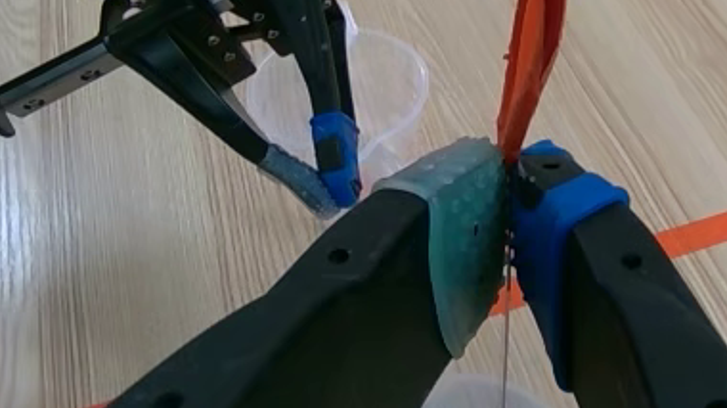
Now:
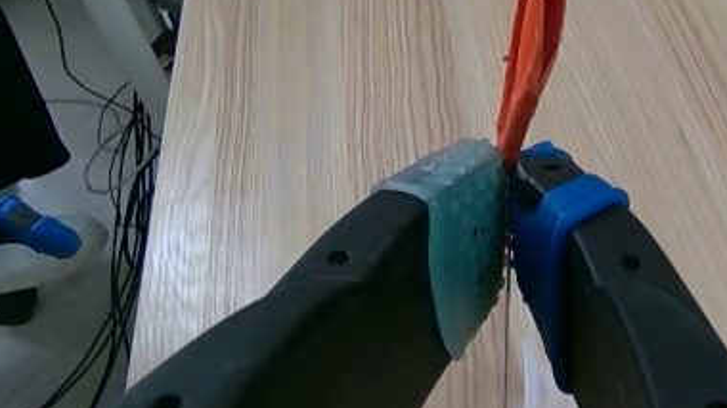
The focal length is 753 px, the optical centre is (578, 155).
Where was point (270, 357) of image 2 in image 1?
on the gripper
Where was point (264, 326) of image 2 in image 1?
on the gripper
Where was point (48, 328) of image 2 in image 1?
out of view
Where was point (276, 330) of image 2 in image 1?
on the gripper
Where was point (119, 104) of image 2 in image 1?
out of view
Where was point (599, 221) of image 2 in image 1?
on the gripper
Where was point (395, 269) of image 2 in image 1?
on the gripper
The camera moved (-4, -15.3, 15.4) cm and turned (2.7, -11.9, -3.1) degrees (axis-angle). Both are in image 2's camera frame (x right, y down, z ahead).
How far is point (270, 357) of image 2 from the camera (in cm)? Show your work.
Match in image 1: it moves with the camera, so can't triangulate
Estimated depth ≈ 7.1 cm
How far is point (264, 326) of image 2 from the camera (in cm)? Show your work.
Match in image 1: it moves with the camera, so can't triangulate
Estimated depth ≈ 7.4 cm
